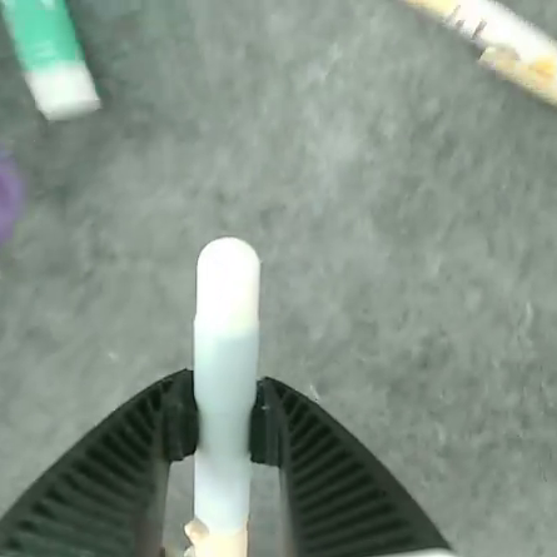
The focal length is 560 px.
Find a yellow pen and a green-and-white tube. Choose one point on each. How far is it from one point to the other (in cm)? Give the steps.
Yellow pen: at (520, 53), depth ≈ 19.3 cm
Green-and-white tube: at (46, 50), depth ≈ 18.2 cm
Difference across the image ≈ 15.7 cm
Depth difference = 19.3 − 18.2 = 1.1 cm
Straight-line distance = √(difference across the image² + depth difference²) = √(15.7² + 1.1²) = 15.7 cm
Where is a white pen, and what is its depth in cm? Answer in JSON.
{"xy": [227, 324], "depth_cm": 11.5}
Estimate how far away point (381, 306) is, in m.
0.230
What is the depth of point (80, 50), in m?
0.196
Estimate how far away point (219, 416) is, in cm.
12.4
